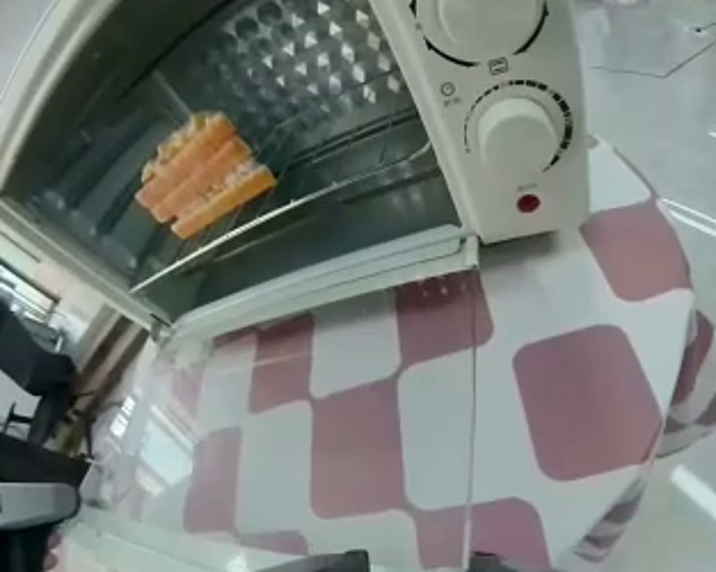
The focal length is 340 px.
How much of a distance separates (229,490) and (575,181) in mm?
310

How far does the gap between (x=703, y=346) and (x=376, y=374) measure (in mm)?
253

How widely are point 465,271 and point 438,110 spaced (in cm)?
11.5

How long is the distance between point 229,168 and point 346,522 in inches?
10.05

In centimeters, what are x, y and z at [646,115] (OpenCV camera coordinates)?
(141.7, -100.0, 142.0)

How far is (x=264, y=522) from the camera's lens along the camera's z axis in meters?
0.193

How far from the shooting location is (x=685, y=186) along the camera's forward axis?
1.057m

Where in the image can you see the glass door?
[376,474]

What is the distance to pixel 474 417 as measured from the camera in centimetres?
17.1

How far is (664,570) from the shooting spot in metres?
0.417

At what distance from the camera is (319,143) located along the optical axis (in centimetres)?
44.5

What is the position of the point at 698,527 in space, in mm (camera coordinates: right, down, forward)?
(812, 531, 433)

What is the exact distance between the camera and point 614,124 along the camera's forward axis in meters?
1.473

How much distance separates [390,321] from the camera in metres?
0.248

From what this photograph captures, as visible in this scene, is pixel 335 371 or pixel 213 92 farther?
pixel 213 92

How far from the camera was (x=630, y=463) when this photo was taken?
0.116 metres

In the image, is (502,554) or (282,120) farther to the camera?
(282,120)

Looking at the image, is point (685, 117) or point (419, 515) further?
point (685, 117)
